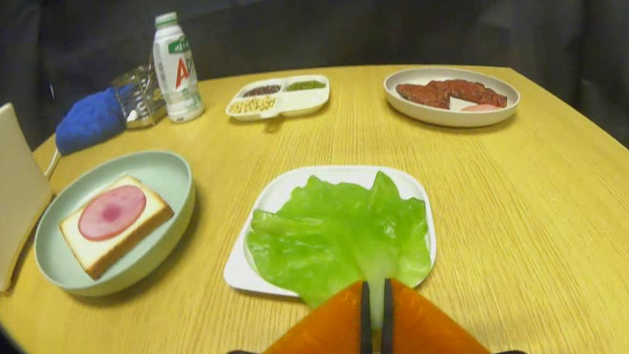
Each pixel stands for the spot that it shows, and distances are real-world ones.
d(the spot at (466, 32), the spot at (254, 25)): 54.1 centimetres
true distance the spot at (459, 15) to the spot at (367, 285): 74.1 centimetres
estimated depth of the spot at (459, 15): 56.8 centimetres
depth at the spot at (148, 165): 35.7 centimetres
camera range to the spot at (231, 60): 73.9 centimetres
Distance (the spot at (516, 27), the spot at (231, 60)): 76.5 centimetres
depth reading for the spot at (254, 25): 67.7 centimetres
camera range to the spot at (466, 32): 59.4 centimetres
